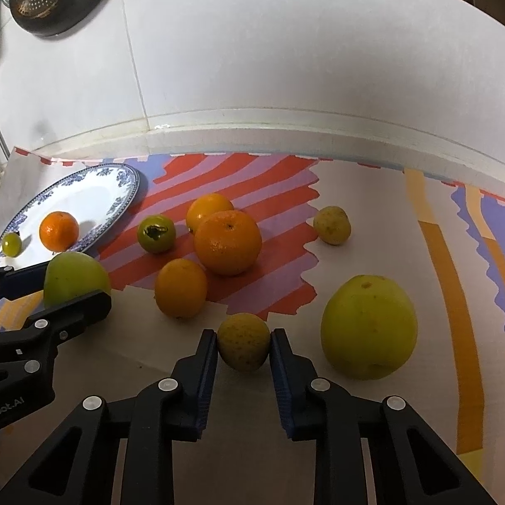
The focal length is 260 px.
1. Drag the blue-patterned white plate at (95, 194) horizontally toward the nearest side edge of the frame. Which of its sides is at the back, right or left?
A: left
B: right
B
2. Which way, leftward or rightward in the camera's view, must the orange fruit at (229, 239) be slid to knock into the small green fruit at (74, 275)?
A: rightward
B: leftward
B
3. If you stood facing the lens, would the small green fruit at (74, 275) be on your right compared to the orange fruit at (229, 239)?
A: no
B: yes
B
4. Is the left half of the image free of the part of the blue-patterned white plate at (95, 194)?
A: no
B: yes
A
